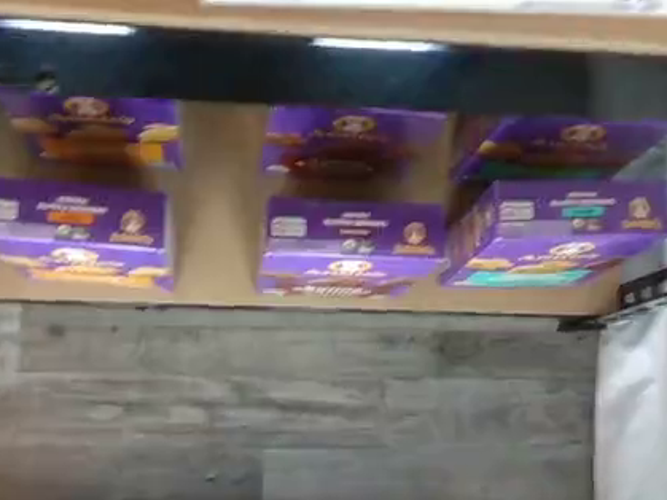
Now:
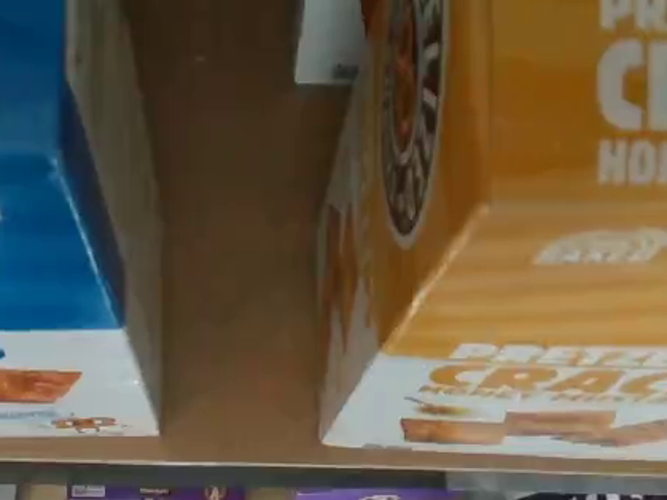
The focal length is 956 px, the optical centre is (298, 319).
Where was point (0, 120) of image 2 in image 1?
out of view
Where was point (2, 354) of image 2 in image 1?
out of view
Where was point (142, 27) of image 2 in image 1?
out of view
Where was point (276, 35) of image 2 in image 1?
out of view
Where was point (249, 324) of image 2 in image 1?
out of view
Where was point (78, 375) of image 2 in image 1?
out of view
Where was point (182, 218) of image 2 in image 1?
out of view
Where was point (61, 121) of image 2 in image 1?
out of view
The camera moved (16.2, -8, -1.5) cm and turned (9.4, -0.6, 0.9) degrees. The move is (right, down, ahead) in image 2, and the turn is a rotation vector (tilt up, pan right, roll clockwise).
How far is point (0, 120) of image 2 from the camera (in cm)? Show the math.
Match in image 1: out of view, so can't triangulate
Depth ≈ 10.7 cm
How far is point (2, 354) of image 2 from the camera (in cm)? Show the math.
Match in image 1: out of view, so can't triangulate
Depth ≈ 19.8 cm
